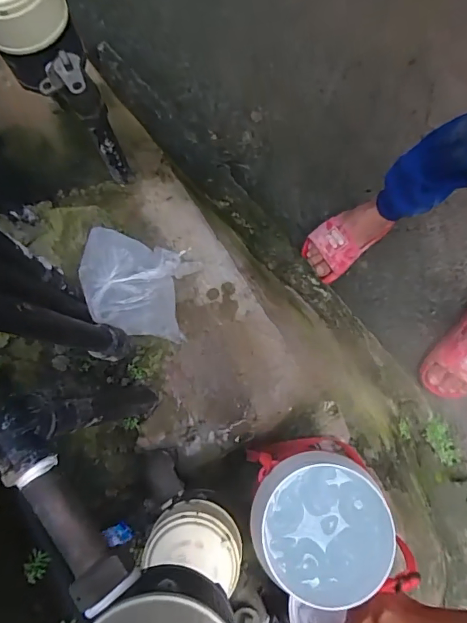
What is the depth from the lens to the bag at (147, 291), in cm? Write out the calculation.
Opposite edges: (88, 235), (201, 268)
Real span parallel to the image plane ≈ 14.4 cm
Apparent span = √((201 - 88)² + (268 - 235)²) = 118 px
Focal length ≈ 440 px
Distance from the camera = focal length × real span / apparent span = 440 × 14.4 / 118 = 53.7 cm
